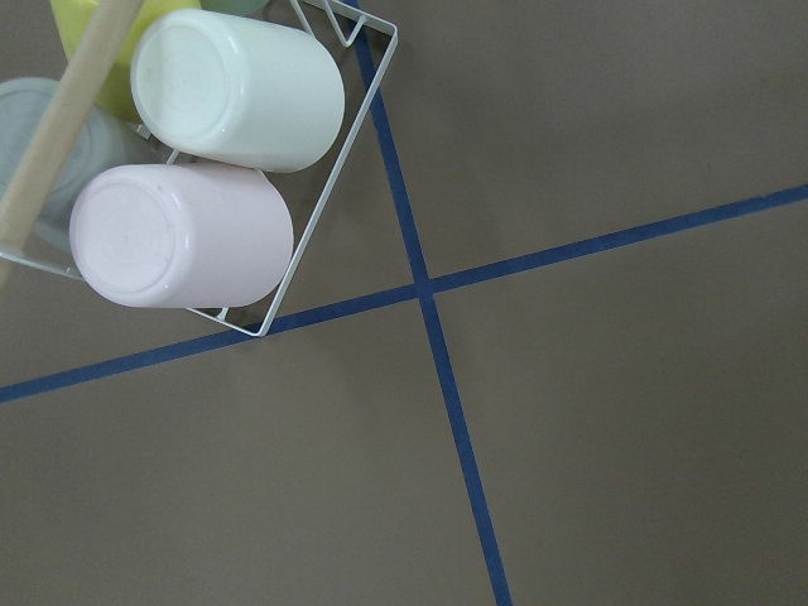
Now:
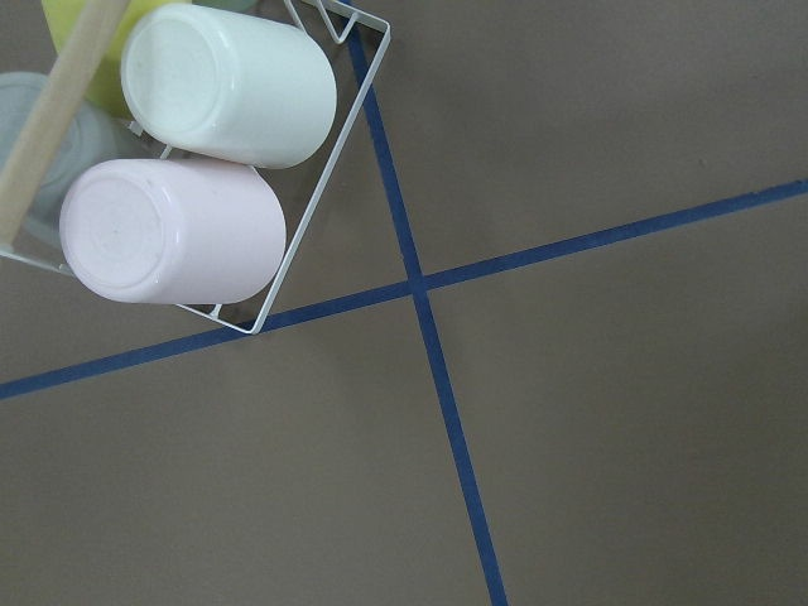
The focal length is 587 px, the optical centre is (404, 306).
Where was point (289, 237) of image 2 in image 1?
[296, 241]
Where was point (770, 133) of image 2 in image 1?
[778, 136]
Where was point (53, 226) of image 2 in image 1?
[63, 231]
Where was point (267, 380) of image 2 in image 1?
[274, 382]
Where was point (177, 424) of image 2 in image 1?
[184, 426]
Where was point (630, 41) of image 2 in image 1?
[638, 43]
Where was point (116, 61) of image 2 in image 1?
[126, 66]
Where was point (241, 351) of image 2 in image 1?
[248, 353]
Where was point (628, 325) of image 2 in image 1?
[634, 328]
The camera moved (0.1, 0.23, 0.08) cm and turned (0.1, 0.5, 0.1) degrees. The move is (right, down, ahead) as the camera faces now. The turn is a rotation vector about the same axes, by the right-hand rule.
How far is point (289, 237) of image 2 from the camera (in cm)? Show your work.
In image 1: (296, 241)
Lens distortion: small
Corrected for the turn = (296, 241) rotated by (-0.1, -0.5, -0.1) degrees = (291, 242)
Shift in y = 242 - 237 = 5 px, too small to triangulate
Depth ≈ 39.5 cm
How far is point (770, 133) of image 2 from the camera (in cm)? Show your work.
In image 1: (778, 136)
Lens distortion: small
Corrected for the turn = (778, 136) rotated by (-0.1, -0.5, -0.1) degrees = (770, 137)
Shift in y = 137 - 133 = 4 px, too small to triangulate
Depth ≈ 39.5 cm
